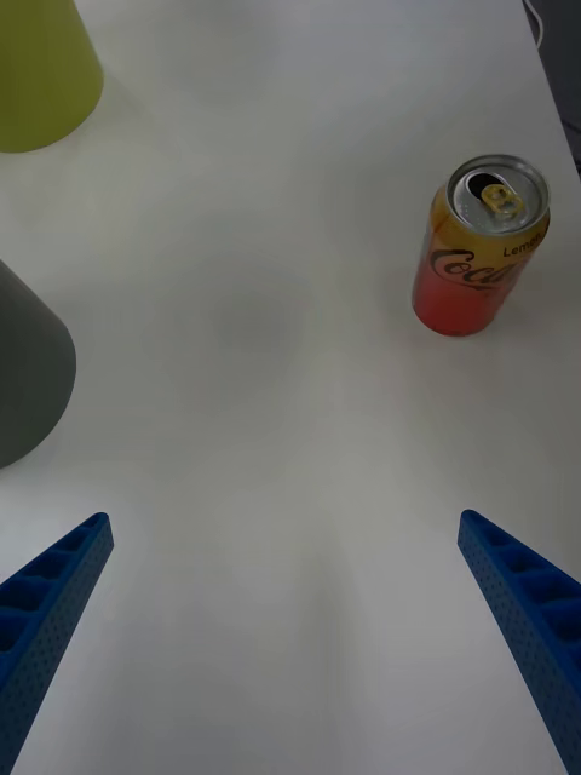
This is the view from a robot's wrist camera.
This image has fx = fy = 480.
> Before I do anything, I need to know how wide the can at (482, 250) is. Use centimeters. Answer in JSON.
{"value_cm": 6.4}
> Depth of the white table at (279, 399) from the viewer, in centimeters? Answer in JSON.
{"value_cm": 36.6}
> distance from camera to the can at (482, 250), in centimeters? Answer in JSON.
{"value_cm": 25.9}
